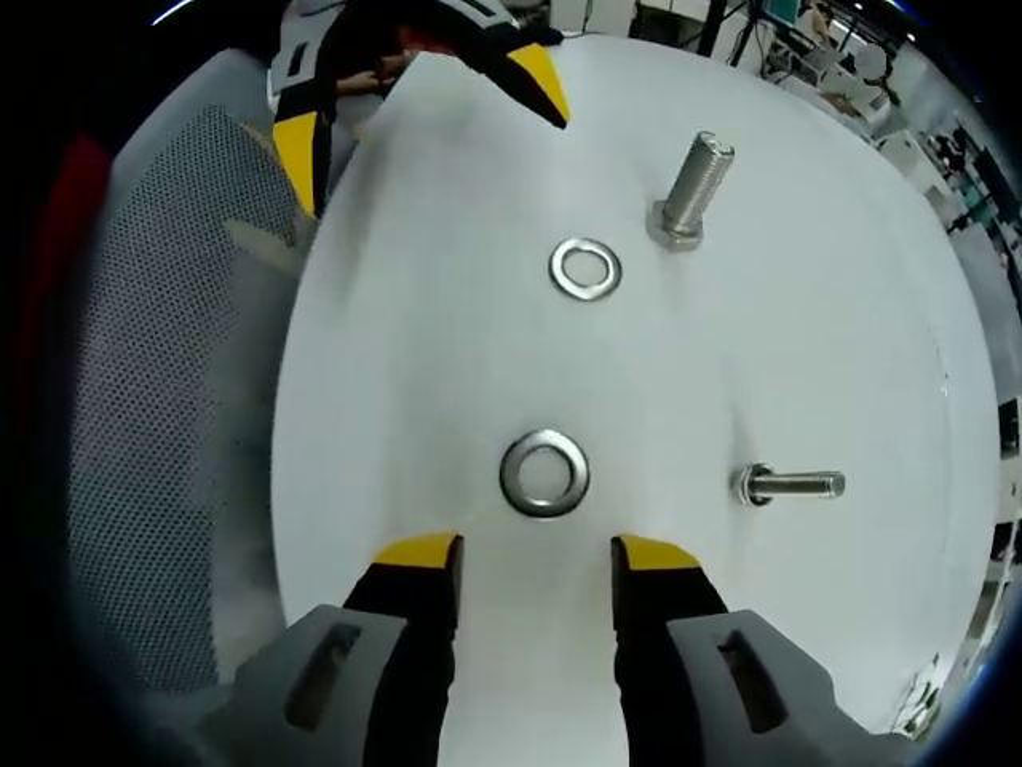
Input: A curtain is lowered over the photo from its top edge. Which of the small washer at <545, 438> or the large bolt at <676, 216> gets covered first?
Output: the large bolt
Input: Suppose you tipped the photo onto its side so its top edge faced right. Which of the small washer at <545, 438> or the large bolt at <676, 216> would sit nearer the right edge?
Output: the large bolt
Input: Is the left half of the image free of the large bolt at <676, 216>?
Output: yes
